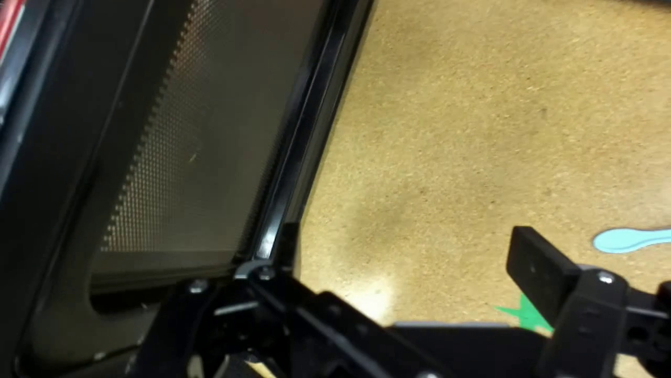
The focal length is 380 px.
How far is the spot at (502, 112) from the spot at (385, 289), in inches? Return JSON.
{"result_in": 7.6}

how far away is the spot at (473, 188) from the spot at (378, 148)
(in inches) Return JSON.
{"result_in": 3.7}

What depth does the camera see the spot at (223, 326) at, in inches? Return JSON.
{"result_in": 4.4}

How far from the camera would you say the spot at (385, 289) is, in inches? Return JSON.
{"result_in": 13.6}

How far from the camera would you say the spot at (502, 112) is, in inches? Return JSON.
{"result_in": 13.9}

